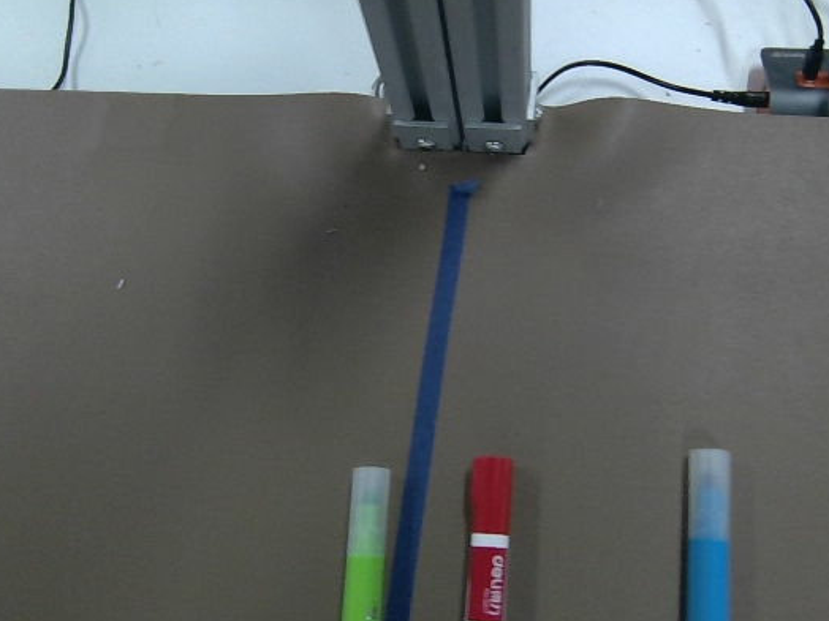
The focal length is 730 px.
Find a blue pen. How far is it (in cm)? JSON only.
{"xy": [707, 568], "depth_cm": 28.0}
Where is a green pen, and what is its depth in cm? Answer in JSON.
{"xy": [370, 481], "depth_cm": 30.4}
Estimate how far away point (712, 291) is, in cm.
32.6
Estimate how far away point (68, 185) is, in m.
0.381
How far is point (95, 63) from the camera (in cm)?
54.2
